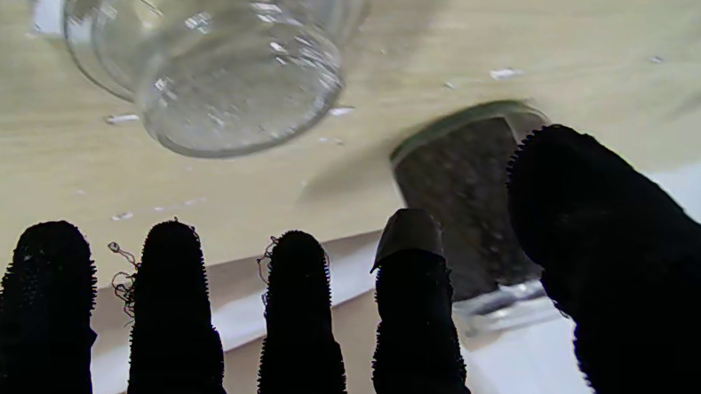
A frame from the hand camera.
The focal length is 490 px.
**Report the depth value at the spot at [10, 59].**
15.6 cm or so.

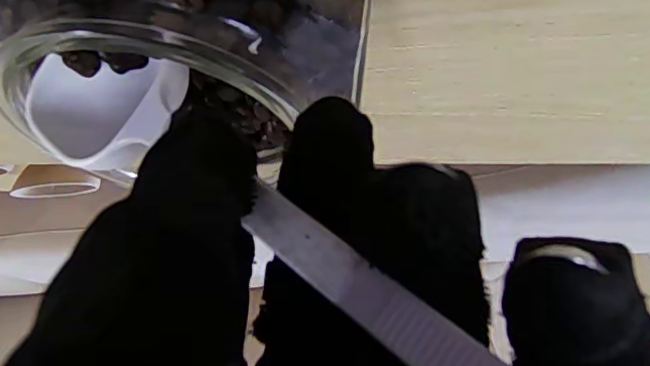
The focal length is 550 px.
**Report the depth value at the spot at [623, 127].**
37.1 cm or so.

